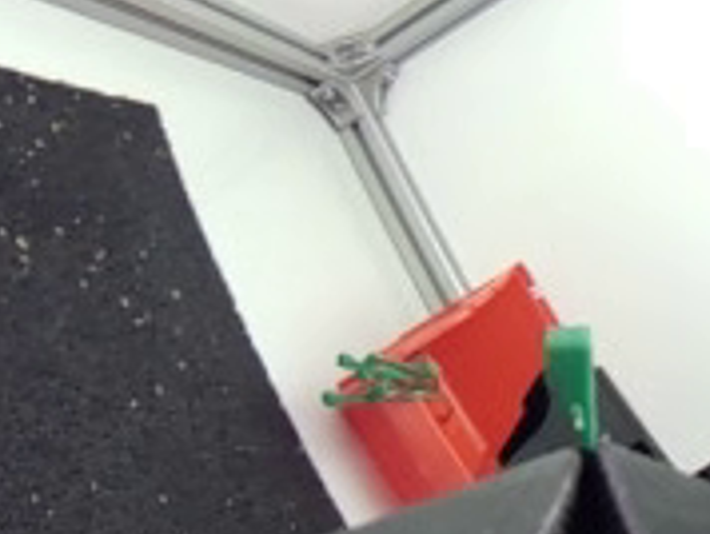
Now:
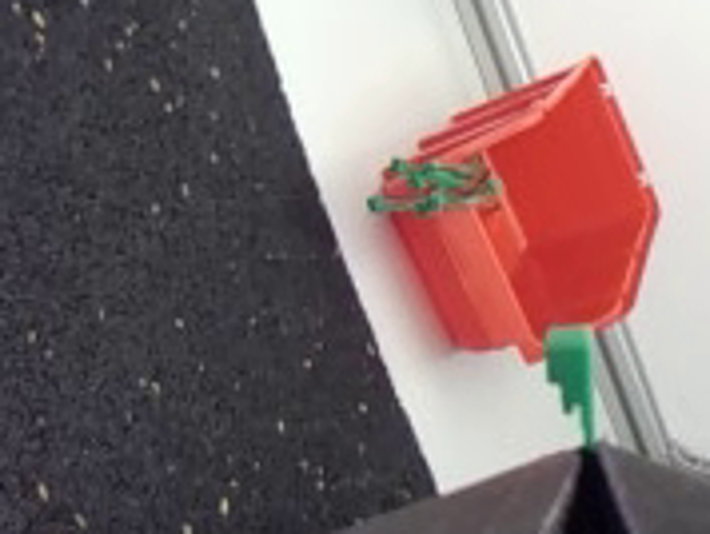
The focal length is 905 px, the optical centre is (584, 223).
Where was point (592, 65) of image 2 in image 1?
[518, 270]
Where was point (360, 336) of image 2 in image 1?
[330, 521]
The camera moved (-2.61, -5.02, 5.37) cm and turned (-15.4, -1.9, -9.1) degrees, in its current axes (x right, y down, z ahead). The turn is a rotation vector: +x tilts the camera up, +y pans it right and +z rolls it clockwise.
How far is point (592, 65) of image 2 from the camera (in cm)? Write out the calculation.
Same point in image 1: (518, 270)
Lens distortion: small
With the camera's turn undone = (518, 270) rotated by (15.4, 1.9, 9.1) degrees = (560, 16)
Shift in y = 16 - 65 = -49 px
Pixels from centre = 16 - 223 = -207 px
Depth = (focal length * move down - pixels from centre * move ahead) / shift = (905 * (-5.02) - (-207) * 5.37) / (-49) = (-4543.1 - (-1111.59)) / (-49) = -3431.51 / (-49) = 70.0 cm
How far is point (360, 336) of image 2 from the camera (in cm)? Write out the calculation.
Same point in image 1: (330, 521)
Lens distortion: too large to triangulate
Estimated depth: about 48.3 cm
